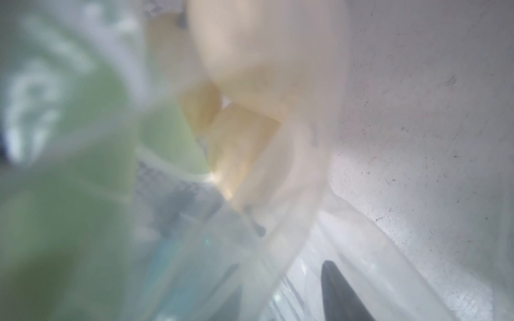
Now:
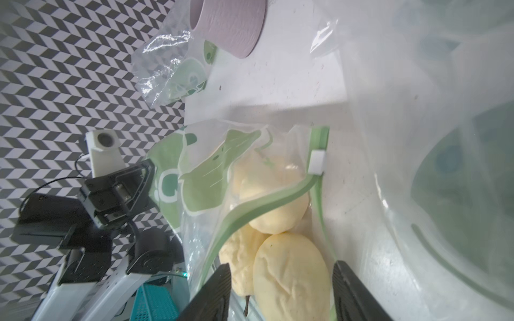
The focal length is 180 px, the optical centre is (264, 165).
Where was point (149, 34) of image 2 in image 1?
out of view
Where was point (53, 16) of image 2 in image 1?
out of view
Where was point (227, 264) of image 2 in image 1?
moved
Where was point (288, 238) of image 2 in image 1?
moved
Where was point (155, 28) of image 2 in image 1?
out of view
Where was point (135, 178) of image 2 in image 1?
moved
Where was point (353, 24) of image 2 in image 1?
out of view
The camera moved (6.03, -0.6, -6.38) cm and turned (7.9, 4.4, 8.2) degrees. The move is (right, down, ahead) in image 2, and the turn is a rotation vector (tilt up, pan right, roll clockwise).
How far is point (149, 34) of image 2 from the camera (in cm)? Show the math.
In image 1: out of view, so can't triangulate
Depth ≈ 55.8 cm
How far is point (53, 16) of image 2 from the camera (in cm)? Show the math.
In image 1: out of view, so can't triangulate
Depth ≈ 44.2 cm
